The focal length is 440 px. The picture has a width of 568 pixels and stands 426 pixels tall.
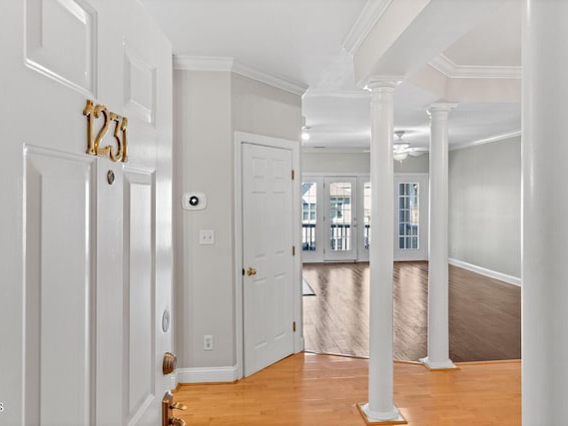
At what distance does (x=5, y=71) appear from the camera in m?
0.58

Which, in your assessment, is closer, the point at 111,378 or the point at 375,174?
the point at 111,378

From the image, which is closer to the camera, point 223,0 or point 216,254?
point 223,0

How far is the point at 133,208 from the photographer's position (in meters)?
1.03

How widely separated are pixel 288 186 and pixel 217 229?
931 mm

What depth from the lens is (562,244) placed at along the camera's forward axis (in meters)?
1.15

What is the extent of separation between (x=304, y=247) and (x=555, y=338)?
355 inches

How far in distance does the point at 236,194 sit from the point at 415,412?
211cm

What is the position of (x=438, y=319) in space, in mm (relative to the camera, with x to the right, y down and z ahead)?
(1371, 946, 3859)

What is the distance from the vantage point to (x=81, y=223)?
78 centimetres

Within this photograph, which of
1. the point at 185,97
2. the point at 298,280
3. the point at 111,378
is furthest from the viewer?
the point at 298,280

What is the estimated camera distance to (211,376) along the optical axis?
3.53 metres

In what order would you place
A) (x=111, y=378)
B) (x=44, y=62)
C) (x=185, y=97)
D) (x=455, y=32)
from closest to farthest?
(x=44, y=62) < (x=111, y=378) < (x=455, y=32) < (x=185, y=97)

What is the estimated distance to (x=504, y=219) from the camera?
7572 mm

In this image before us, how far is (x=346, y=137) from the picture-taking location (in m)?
7.95

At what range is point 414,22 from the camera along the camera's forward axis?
2.04 metres

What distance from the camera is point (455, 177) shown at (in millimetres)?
9539

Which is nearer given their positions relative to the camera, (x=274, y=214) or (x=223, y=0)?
(x=223, y=0)

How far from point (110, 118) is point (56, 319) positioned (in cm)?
40

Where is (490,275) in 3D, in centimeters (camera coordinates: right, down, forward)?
(382, 116, 804)

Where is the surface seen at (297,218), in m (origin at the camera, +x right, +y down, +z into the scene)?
(0.14, 0.06, 4.29)

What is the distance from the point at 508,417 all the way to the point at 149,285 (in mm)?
2863

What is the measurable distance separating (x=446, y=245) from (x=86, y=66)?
3651mm
